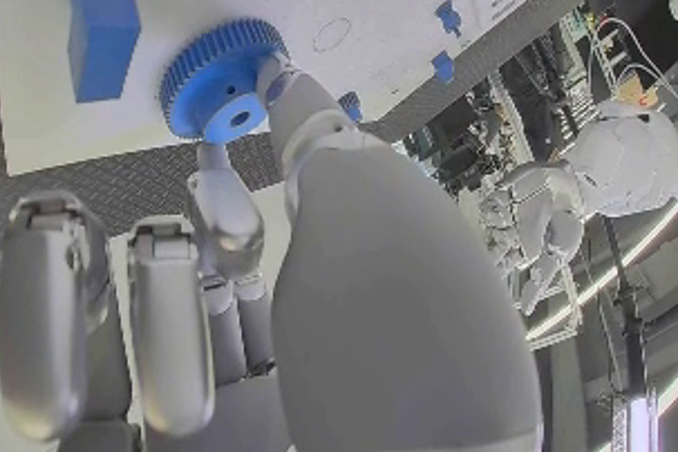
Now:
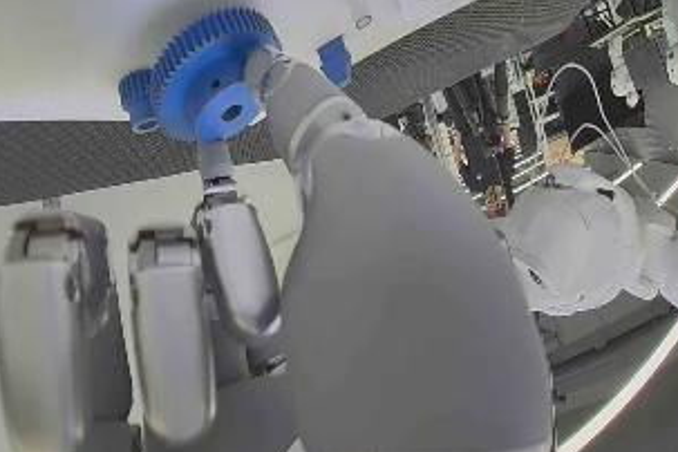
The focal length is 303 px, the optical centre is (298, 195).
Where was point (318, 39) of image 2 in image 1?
[434, 55]
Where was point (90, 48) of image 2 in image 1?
[336, 82]
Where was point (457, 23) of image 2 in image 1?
[514, 17]
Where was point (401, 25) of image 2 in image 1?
[480, 33]
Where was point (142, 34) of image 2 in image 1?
[360, 72]
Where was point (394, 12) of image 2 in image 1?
[477, 28]
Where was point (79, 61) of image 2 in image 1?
[327, 90]
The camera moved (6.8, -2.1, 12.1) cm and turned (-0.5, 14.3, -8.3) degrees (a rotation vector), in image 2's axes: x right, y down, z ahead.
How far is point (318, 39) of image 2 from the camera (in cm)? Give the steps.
Match in image 1: (434, 55)
Lens distortion: too large to triangulate
Depth by eye ~ 18.5 cm
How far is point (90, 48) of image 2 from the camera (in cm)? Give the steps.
Match in image 1: (336, 82)
Lens distortion: too large to triangulate
Depth by eye ~ 10.1 cm
